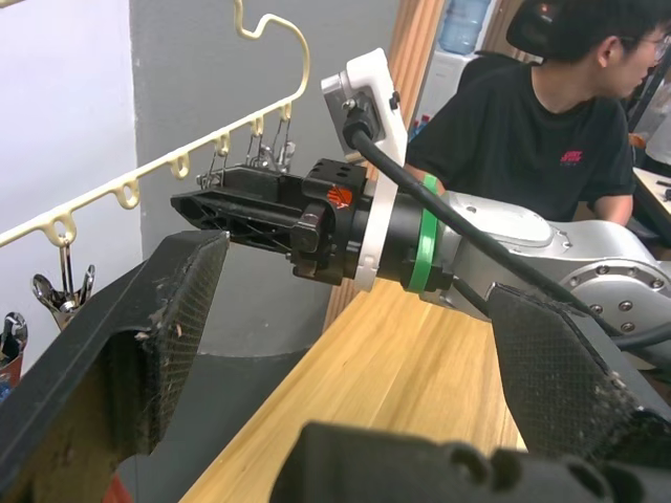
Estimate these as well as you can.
depth of the black shirt @ (535, 137)
Give it in mm. Leave out the unit.
Answer:
898
What's the distance to pixel (475, 121) from the camera position in mm? Leave out the unit.
Answer:
899
Camera-to-pixel (592, 376) range in mm? Leave out the unit.
Answer:
69
Pixel (444, 136) — depth in mm? Leave out the unit.
Answer:
922
The black shirt @ (535, 137) is how far from pixel (439, 166) in mm? Leave out the unit.
Answer:
213
